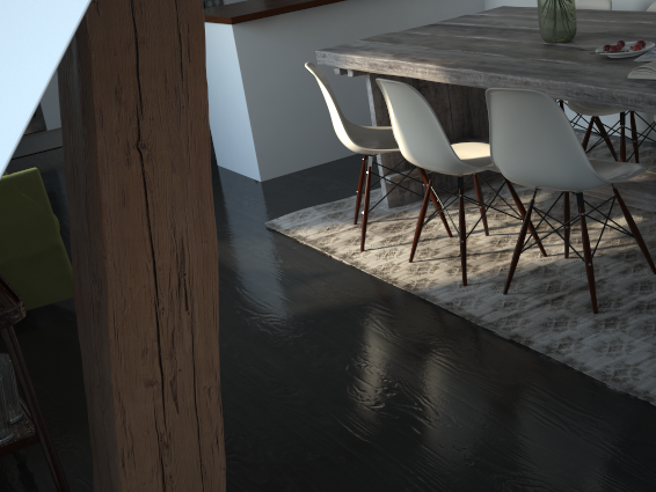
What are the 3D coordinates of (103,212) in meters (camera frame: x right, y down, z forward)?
(-0.28, -0.04, 1.28)

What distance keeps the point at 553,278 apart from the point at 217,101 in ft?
9.22

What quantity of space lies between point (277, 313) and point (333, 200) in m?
1.39

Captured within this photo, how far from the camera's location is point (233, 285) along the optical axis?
428 cm

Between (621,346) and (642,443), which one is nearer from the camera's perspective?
(642,443)

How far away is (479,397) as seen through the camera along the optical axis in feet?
10.0

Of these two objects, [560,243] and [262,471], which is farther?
[560,243]

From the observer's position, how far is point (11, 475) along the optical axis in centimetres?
307

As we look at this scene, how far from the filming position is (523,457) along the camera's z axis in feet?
8.87

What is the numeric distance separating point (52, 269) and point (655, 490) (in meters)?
2.67

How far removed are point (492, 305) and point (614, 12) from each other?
1.68m

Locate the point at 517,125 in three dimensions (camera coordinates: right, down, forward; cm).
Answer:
(62, -40, 336)

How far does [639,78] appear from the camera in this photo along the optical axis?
3188 millimetres

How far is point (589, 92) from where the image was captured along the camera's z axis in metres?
3.23

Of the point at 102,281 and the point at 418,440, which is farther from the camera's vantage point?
the point at 418,440

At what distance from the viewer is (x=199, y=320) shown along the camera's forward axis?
4.49 ft

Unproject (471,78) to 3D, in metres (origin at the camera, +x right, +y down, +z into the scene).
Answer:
(0.53, -0.62, 3.77)

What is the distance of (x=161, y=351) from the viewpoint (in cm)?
136

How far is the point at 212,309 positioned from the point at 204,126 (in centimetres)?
24

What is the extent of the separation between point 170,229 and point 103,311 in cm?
14

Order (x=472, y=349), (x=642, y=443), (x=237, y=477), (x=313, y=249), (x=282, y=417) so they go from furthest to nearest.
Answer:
(x=313, y=249), (x=472, y=349), (x=282, y=417), (x=237, y=477), (x=642, y=443)

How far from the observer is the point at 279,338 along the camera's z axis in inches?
145

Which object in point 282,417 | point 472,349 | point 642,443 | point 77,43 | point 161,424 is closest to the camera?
point 77,43
